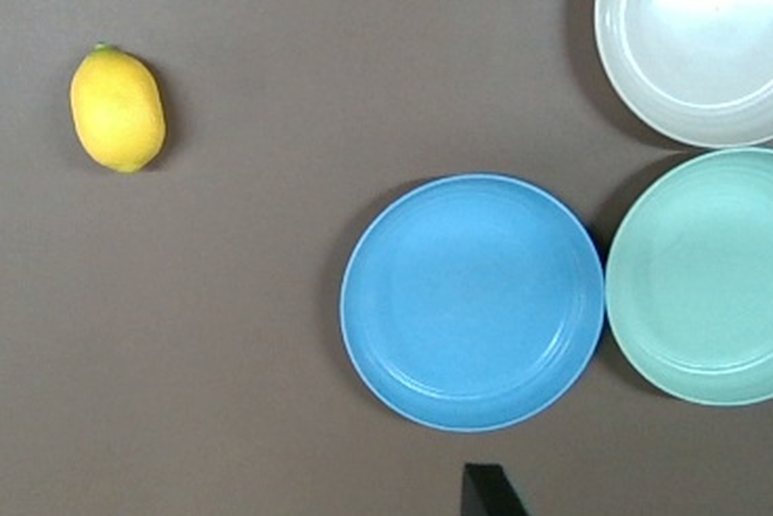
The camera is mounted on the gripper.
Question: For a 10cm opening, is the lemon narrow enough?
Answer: Yes

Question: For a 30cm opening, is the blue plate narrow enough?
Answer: Yes

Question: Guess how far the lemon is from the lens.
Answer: 55.0cm

